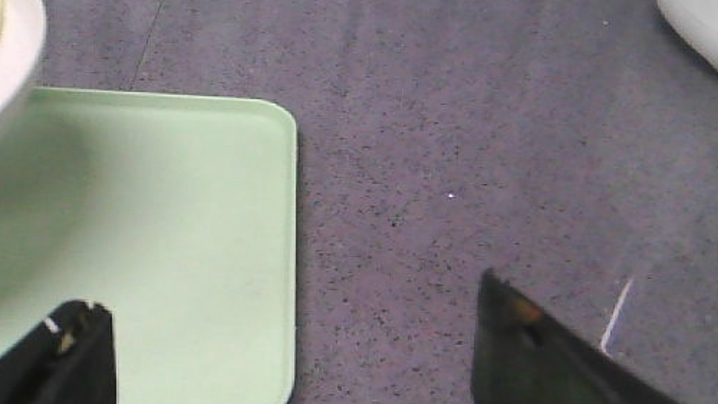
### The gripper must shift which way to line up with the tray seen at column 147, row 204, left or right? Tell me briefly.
Going by the photo, left.

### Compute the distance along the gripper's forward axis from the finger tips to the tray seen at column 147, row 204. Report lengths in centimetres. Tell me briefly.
Close to 29 cm.

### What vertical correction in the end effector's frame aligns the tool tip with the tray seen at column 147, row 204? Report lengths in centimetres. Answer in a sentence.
Move the gripper 11 cm down.

